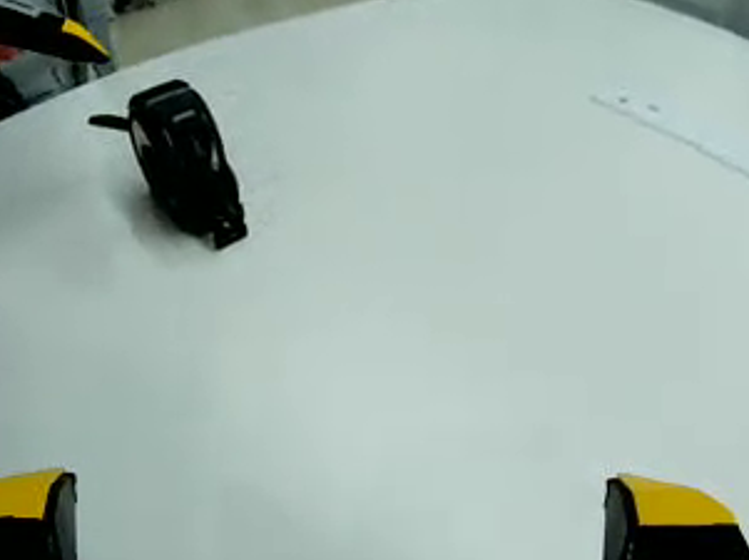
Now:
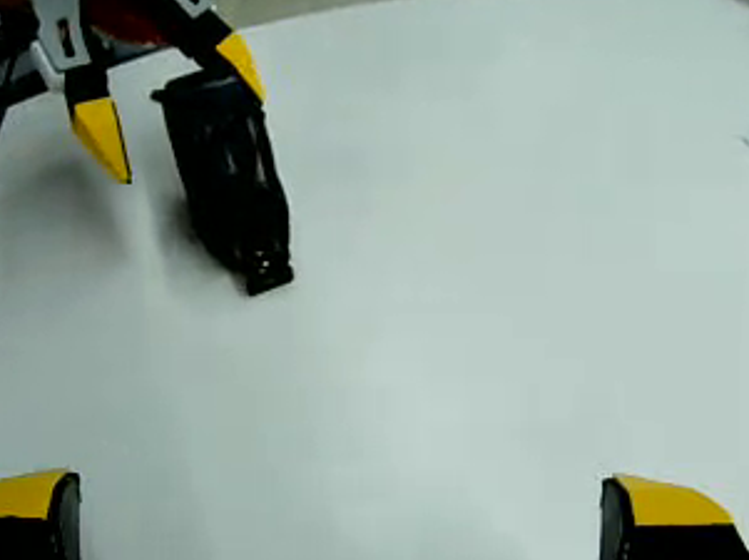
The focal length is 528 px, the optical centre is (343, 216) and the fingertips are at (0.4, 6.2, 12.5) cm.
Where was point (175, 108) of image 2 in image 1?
[142, 119]
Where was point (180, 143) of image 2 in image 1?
[143, 152]
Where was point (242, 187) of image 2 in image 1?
[202, 175]
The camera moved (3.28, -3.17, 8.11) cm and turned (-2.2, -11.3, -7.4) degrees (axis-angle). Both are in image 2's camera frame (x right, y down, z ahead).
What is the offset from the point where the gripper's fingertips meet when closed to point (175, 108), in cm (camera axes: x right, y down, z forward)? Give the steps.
In image 1: (142, 119)
Lens distortion: small
Corrected for the turn = (142, 119) rotated by (2.2, 11.3, 7.4) degrees = (267, 86)
Parallax in x = 267 - 175 = 92 px
Pixels from centre = 267 - 343 = -76 px
Depth = (focal length * move right - pixels from centre * move ahead) / parallax = (528 * 3.28 - (-76) * 8.11) / 92 = (1731.84 - (-616.36)) / 92 = 2348.2 / 92 = 25.5 cm
Right of the camera ~ -8.5 cm
Down from the camera ~ -5.5 cm
From the fingertips = (right, down, depth) - fingertips = (-8.5, -5.5, 25.5) - (0.4, 6.2, 12.5) = (-8.9, -11.7, 13.0) cm
Between the fingers? no
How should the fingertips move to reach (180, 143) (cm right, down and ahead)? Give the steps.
In image 1: (143, 152)
Lens distortion: small
Corrected for the turn = (143, 152) rotated by (2.2, 11.3, 7.4) degrees = (265, 117)
Parallax in x = 265 - 180 = 85 px
Pixels from centre = 265 - 343 = -78 px
Depth = (focal length * move right - pixels from centre * move ahead) / parallax = (528 * 3.28 - (-78) * 8.11) / 85 = (1731.84 - (-632.58)) / 85 = 2364.42 / 85 = 27.8 cm
Right of the camera ~ -8.9 cm
Down from the camera ~ -4.0 cm
From the fingertips = (right, down, depth) - fingertips = (-8.9, -4.0, 27.8) - (0.4, 6.2, 12.5) = (-9.3, -10.2, 15.3) cm
Between the fingers? no
